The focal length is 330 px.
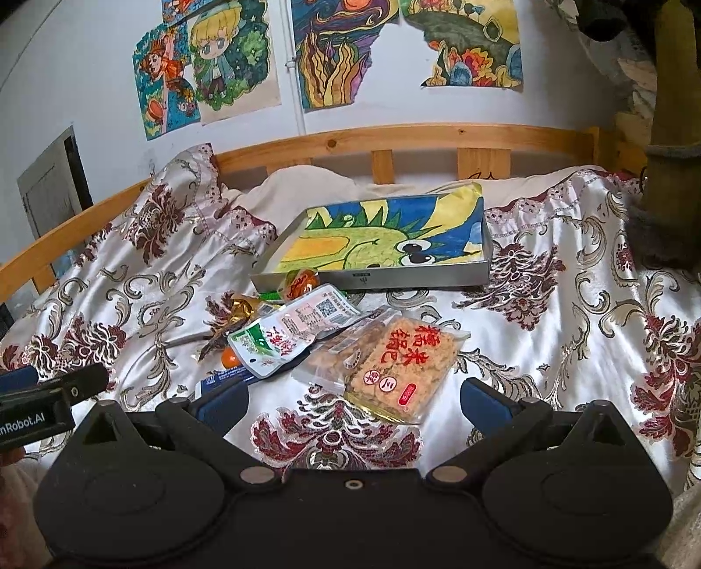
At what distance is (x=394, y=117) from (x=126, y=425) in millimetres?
766

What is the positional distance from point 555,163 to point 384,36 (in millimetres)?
472

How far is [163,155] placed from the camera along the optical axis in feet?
2.72

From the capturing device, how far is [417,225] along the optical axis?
56.5 cm

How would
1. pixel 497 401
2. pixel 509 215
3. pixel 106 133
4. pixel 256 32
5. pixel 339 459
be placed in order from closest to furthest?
1. pixel 497 401
2. pixel 339 459
3. pixel 509 215
4. pixel 256 32
5. pixel 106 133

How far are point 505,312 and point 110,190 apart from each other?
4.402 feet

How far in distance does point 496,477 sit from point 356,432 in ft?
0.77

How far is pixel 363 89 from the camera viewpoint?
0.64 metres

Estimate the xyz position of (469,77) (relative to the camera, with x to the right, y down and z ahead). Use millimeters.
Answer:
(253, -496, 568)

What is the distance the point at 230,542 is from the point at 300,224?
2.113 ft

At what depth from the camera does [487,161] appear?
611mm

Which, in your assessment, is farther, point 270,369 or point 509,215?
point 509,215

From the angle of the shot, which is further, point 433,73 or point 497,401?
point 433,73

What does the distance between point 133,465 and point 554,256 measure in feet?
1.49

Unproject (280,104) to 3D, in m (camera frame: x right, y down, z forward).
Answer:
(-0.184, -0.490, 0.692)

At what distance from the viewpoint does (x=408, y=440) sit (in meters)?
0.25

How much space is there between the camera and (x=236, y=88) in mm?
680

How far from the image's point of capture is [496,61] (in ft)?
1.73

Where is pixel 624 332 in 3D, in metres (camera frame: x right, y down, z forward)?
(0.302, 0.034, 0.273)

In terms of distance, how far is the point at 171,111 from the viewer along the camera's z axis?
0.74 meters

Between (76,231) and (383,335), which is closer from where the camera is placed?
(383,335)

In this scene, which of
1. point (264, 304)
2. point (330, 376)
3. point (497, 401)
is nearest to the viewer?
point (497, 401)

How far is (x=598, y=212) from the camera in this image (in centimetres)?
36.6
